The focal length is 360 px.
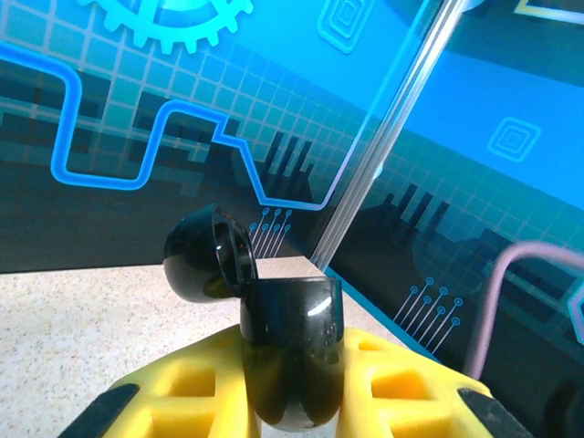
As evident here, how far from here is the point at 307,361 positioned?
63mm

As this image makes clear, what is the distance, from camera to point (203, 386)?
2.89 inches

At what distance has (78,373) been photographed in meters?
0.398

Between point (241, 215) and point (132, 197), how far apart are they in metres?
0.231

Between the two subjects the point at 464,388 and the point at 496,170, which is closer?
the point at 464,388

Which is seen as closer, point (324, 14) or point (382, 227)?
point (324, 14)

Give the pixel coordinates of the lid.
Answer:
(206, 255)

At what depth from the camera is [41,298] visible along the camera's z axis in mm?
467

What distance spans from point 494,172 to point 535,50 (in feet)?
0.795

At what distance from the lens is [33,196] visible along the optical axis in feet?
1.499

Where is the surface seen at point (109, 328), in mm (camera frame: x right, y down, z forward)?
(-246, 147, 473)

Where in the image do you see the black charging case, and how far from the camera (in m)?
(292,319), 0.062 m

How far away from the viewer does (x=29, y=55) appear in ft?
1.262

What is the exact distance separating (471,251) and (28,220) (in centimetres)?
78.9

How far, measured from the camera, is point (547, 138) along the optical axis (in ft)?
2.195

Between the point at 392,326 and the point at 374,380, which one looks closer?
the point at 374,380

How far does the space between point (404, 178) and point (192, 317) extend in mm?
580

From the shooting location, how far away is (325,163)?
81.9cm

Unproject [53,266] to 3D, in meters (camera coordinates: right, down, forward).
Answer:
(-0.354, 0.072, 0.522)
